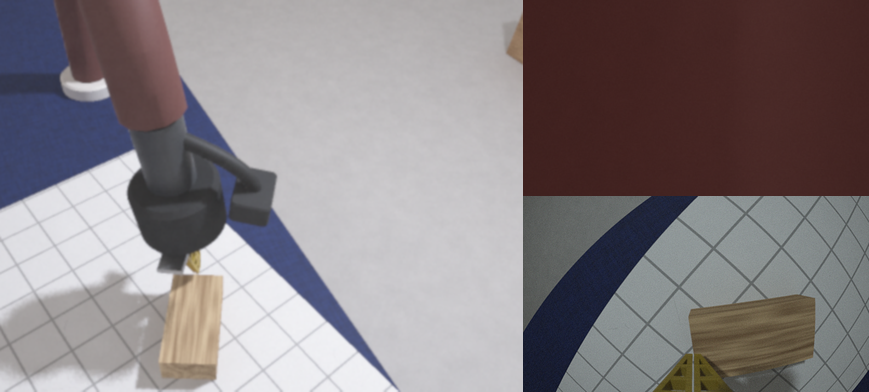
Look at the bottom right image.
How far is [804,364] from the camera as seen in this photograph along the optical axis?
158mm

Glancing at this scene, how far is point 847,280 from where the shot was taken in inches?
5.79

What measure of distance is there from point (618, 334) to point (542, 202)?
1641 mm

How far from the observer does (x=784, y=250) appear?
147 mm

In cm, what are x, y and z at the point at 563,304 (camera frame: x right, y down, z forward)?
(-15.1, 1.2, 16.2)

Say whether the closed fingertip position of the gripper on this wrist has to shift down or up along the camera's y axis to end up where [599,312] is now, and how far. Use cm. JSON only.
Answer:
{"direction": "up", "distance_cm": 2.5}

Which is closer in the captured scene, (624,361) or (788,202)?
(788,202)

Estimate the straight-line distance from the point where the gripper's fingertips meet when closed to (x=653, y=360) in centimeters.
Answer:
6.3

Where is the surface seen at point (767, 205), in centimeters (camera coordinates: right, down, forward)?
(6.8, -8.4, 14.4)

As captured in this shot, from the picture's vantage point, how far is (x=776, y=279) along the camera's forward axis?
0.150 meters

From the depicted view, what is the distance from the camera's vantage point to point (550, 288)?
0.998 metres

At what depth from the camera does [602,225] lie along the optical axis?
94.3 centimetres

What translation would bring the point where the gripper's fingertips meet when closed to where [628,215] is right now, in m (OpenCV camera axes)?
(-0.063, -0.119, 0.033)

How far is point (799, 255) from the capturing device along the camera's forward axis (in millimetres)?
147

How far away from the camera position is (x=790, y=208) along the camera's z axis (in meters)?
0.143

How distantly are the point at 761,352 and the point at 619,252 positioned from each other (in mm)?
152

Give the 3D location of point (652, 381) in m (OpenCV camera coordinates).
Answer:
(-0.046, 0.091, 0.165)

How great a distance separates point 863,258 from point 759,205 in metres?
0.150

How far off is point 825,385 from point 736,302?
0.549 feet

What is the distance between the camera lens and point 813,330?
0.122m

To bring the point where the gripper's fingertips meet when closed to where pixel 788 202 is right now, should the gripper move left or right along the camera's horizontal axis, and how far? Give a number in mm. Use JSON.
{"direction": "right", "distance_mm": 93}

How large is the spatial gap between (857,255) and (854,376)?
165 mm
